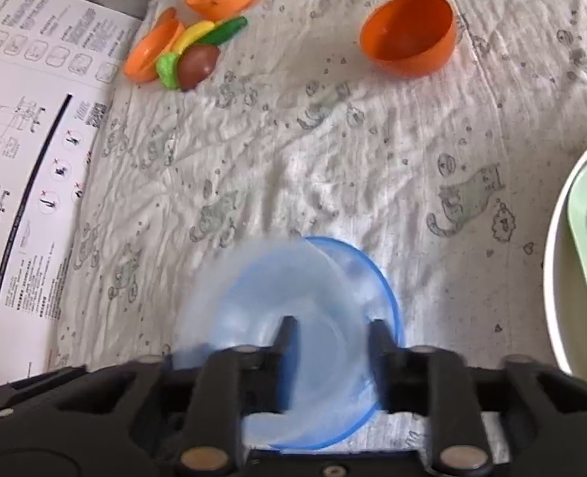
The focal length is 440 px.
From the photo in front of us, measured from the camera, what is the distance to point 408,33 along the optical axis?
28.0cm

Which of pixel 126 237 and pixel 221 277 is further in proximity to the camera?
pixel 126 237

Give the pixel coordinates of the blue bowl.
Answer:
[384,300]

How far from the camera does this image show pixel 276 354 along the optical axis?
0.10 metres

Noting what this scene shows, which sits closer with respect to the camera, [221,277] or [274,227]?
[221,277]

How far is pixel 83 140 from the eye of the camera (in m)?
0.56

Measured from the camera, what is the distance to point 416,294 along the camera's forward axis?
228 mm

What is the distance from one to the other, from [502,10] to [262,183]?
0.22 m

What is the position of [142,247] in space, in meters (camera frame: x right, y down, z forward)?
(-0.133, 0.008, 0.374)

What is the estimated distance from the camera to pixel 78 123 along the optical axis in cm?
56.2

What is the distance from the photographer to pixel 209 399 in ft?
0.25

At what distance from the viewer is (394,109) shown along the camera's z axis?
0.28 meters

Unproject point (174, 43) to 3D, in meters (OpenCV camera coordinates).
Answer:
(-0.136, -0.214, 0.445)

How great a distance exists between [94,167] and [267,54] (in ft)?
0.86

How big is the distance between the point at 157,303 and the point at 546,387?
308 mm

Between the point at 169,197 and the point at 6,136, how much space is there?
0.34 metres

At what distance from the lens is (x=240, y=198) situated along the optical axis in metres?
0.33

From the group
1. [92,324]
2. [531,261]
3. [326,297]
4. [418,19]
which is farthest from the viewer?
[92,324]
